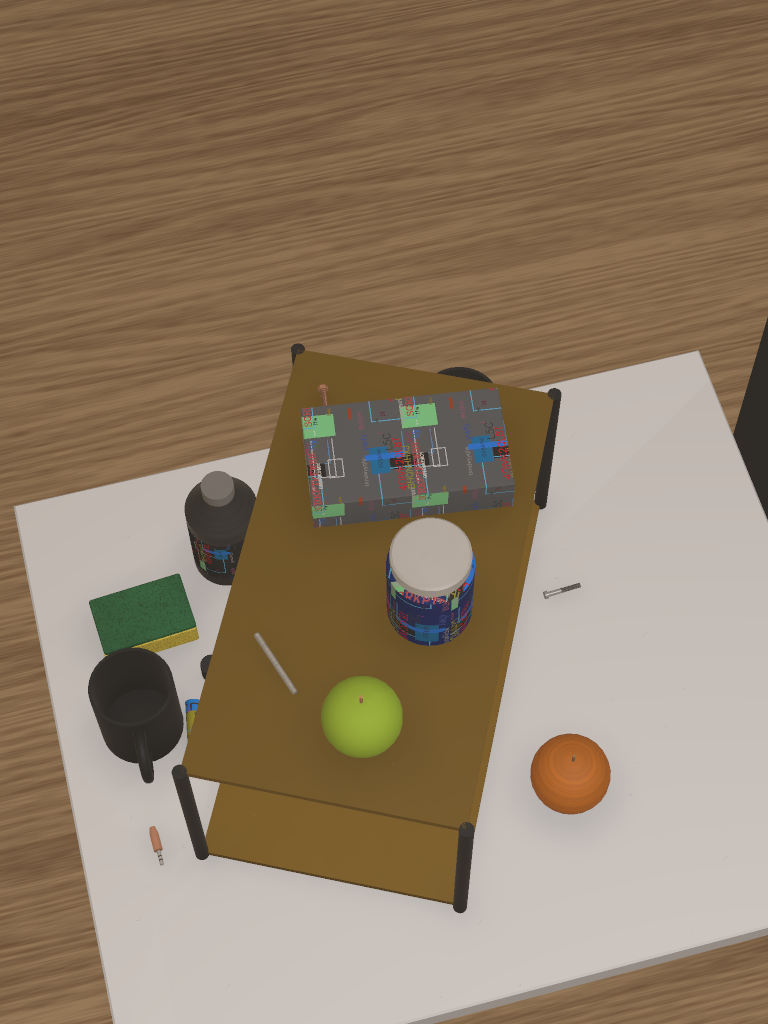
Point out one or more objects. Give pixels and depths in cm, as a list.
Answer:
- mug (133,699): 178.6 cm
- sponge (145,617): 179.4 cm

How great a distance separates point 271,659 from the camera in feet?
5.193

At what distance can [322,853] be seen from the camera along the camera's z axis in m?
1.711

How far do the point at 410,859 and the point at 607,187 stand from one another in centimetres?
161.1

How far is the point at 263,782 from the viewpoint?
1536 millimetres

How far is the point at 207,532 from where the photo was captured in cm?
176.2

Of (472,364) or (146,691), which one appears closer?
(146,691)

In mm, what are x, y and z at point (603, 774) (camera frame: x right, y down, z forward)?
(193, 231, 1694)

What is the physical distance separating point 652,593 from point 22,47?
1.822 meters

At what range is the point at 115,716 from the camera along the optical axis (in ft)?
5.834

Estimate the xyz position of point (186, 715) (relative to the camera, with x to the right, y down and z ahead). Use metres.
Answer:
(-0.182, 0.187, 1.771)

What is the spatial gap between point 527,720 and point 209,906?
0.336 meters

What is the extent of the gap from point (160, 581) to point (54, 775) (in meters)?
0.857

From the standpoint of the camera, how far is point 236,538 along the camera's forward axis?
5.804 feet

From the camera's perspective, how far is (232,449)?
2.826m

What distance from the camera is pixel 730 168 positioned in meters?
3.068

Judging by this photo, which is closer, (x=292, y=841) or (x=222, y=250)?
(x=292, y=841)
